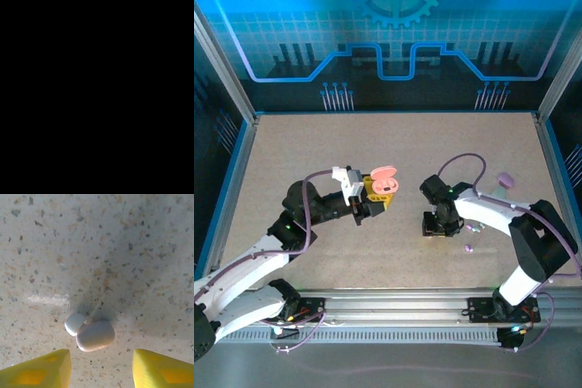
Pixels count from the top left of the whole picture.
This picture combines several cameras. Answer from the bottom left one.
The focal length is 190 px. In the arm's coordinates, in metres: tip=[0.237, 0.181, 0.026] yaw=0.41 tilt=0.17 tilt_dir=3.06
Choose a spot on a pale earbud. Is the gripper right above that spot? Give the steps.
Pale earbud: pixel (94, 335)
Where the gripper would land: (103, 349)
Error right in the image ≈ -0.004 m
Error up in the image ≈ 0.007 m
Image right, in the arm's axes = (cos(yaw), sin(yaw)) = (cos(0.41), sin(0.41)) = (0.917, 0.399)
Image up, in the arm's axes = (-sin(yaw), cos(yaw)) = (-0.399, 0.917)
Move = error right · image right + error up · image up = -0.004 · (0.917, 0.399) + 0.007 · (-0.399, 0.917) = (-0.006, 0.005) m
New position = tip + move = (0.237, 0.181) + (-0.006, 0.005) = (0.231, 0.186) m
Distance to move = √((-0.006)² + 0.005²) = 0.008 m
Lined up (within 0.02 m)? 0.008 < 0.02, so yes
